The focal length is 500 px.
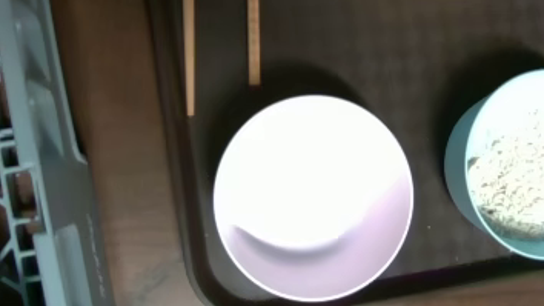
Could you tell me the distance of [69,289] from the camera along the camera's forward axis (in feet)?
0.75

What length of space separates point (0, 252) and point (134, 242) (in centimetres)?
8.1

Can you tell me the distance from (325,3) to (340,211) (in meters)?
0.14

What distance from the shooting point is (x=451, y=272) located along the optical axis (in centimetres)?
35.8

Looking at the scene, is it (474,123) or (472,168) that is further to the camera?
(472,168)

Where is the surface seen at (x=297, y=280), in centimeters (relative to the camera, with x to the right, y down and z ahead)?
(1.5, 7.9, 30.8)

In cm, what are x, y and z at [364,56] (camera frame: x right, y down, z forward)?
(6.3, -6.7, 35.2)

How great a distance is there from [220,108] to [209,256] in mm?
98

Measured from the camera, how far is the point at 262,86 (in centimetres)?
33.7

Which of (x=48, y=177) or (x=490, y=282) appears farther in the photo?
(x=490, y=282)

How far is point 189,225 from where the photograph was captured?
325 millimetres

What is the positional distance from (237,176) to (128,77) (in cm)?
9.6

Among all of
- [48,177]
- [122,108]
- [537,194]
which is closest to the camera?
[48,177]

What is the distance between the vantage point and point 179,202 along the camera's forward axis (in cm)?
32.5

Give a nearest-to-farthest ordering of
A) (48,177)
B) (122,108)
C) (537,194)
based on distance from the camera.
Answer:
(48,177)
(122,108)
(537,194)

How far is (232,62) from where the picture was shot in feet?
1.09

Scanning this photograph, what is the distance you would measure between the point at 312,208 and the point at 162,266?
0.11m

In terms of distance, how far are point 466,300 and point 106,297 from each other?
250 millimetres

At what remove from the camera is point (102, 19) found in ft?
1.05

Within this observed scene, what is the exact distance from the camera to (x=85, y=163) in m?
0.30

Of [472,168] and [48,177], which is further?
[472,168]

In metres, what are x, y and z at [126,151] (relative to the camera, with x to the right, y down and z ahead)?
(-0.095, -0.001, 0.320)

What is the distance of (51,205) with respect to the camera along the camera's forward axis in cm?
22.2
